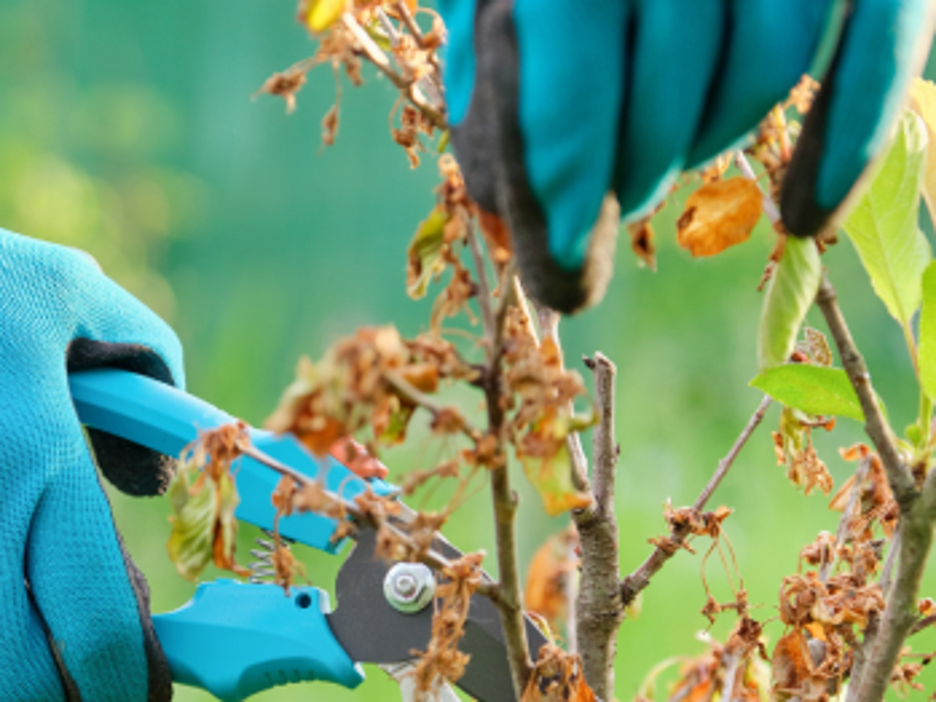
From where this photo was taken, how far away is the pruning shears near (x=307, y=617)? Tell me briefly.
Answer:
The range from the camera to the pruning shears near (x=307, y=617) is 20.7 inches.
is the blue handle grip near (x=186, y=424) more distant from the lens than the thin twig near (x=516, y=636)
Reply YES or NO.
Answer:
YES.
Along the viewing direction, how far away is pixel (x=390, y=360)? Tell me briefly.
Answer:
In camera coordinates, pixel (x=390, y=360) has a depth of 15.2 inches.
